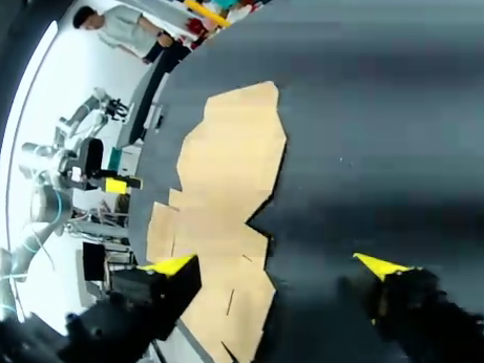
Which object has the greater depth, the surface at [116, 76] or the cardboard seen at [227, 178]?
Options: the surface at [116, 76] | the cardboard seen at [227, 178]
the surface at [116, 76]
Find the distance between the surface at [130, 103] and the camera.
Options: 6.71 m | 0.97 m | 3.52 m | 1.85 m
1.85 m
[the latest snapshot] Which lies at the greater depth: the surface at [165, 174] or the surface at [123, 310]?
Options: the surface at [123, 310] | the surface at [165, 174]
the surface at [165, 174]
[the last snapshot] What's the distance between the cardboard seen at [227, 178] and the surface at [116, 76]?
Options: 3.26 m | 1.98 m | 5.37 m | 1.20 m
3.26 m
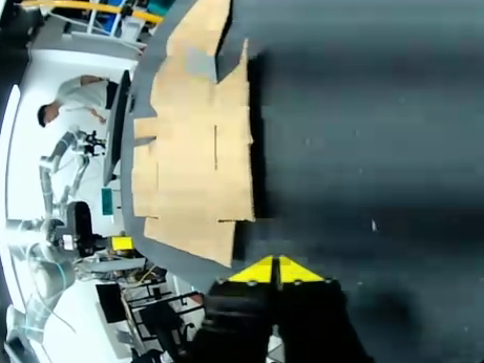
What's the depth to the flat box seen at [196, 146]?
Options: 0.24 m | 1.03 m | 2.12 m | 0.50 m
0.24 m
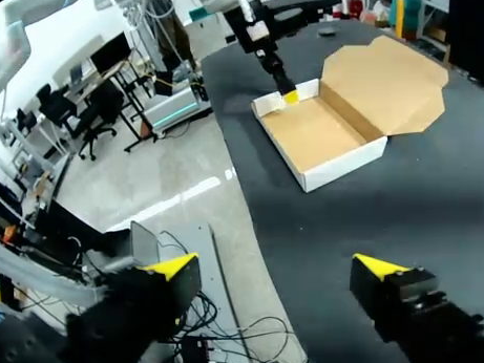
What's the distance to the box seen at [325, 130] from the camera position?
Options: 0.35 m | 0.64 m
0.35 m
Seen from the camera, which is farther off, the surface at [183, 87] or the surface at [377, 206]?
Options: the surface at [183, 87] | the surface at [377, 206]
the surface at [183, 87]
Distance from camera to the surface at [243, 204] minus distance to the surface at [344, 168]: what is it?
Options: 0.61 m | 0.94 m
0.94 m
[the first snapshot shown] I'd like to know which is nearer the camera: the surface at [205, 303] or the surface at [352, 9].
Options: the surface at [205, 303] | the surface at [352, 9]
the surface at [352, 9]
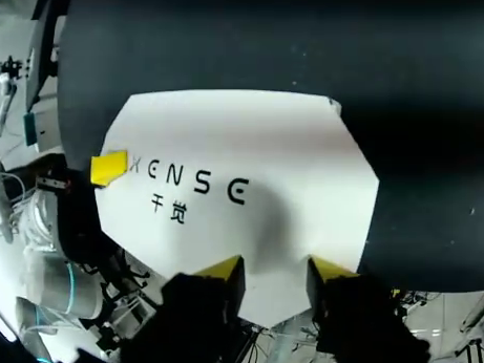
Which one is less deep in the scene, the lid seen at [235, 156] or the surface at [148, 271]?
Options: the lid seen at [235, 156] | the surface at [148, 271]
the lid seen at [235, 156]
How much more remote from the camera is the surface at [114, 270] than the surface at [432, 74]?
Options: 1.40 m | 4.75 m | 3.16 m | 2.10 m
2.10 m
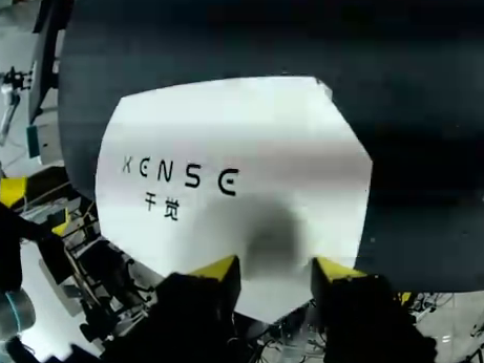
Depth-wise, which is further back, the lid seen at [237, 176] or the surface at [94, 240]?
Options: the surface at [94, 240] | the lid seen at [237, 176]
the surface at [94, 240]
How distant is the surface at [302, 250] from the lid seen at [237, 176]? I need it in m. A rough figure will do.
0.05 m
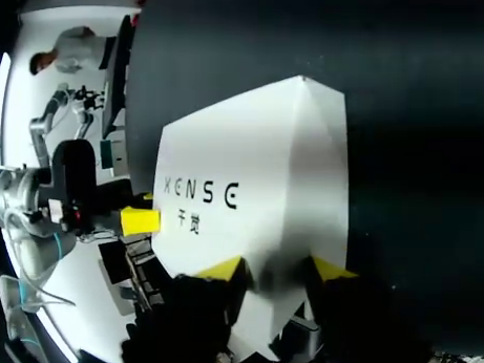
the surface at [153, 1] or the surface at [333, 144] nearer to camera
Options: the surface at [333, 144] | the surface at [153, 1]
the surface at [333, 144]
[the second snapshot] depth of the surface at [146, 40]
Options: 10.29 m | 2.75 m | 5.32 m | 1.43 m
2.75 m
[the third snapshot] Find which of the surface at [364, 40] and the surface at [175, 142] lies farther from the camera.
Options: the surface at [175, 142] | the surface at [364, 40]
the surface at [175, 142]
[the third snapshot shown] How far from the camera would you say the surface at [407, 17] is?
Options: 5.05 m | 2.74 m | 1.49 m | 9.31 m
1.49 m
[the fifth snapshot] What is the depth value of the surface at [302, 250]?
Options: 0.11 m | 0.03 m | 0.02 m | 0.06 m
0.11 m
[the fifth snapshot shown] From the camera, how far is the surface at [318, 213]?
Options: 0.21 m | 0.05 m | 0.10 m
0.10 m
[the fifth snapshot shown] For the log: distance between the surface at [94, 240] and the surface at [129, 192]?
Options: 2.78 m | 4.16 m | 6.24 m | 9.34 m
2.78 m
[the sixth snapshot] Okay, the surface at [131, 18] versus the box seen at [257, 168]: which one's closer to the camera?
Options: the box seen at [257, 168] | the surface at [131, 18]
the box seen at [257, 168]
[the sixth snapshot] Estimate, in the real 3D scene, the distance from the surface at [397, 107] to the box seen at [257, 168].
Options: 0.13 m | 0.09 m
0.09 m
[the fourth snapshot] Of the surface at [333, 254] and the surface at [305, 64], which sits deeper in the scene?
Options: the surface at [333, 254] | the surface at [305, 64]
the surface at [305, 64]
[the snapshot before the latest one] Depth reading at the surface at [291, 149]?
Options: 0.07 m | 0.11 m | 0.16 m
0.11 m
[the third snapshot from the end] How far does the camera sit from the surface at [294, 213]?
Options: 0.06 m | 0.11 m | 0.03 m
0.11 m
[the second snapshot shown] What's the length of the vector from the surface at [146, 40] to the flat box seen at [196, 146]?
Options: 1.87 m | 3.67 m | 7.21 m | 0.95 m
3.67 m
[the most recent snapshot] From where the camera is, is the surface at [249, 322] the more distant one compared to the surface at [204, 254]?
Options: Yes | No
No
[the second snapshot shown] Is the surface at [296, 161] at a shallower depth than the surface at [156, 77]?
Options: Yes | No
Yes
